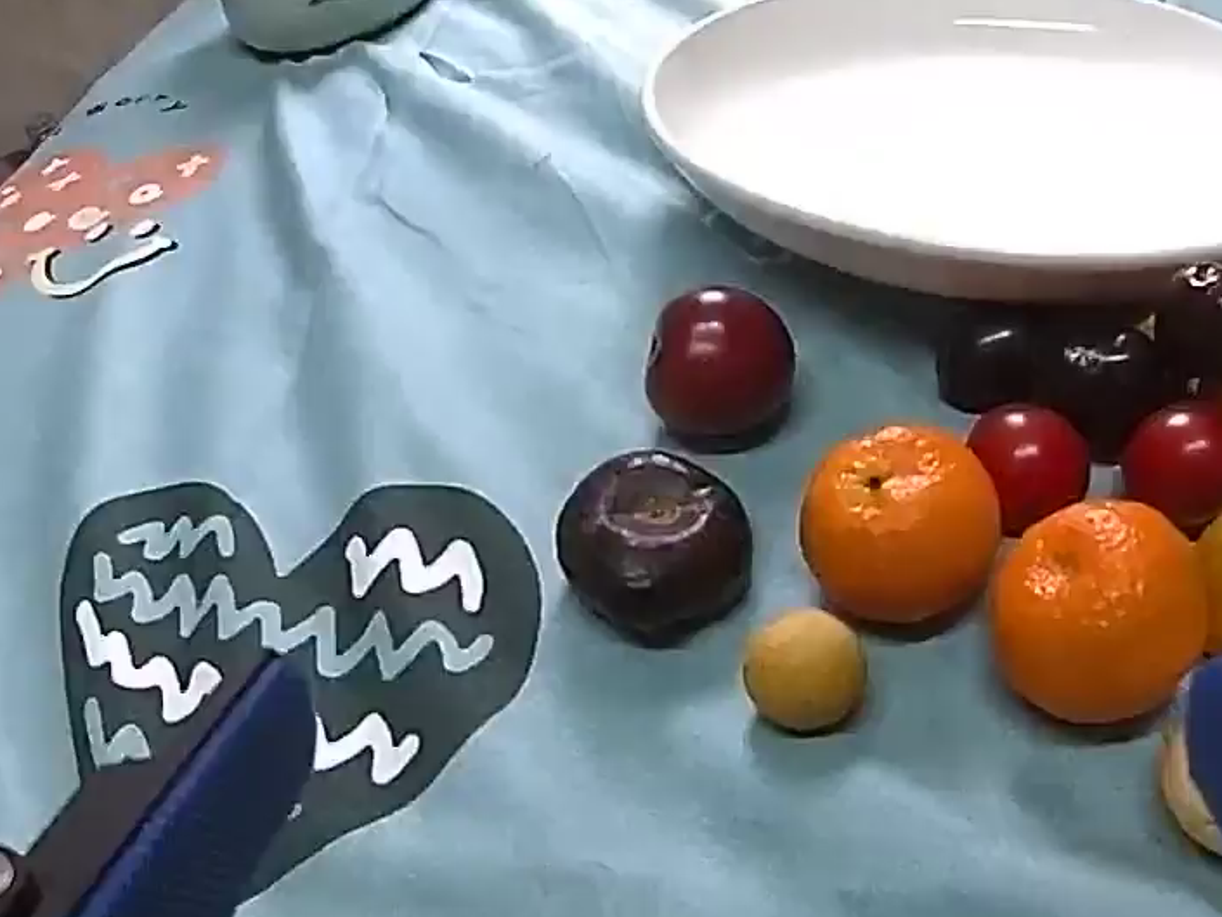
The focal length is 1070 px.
**Question:** Would panning the wrist camera slightly left bring the white oval plate at pixel x=952, y=136 nearer the image centre?
**Answer:** no

**Question:** Compared with the right side of the image, does the left side show less or more of the small yellow fruit at pixel x=808, y=668?
**Answer:** less

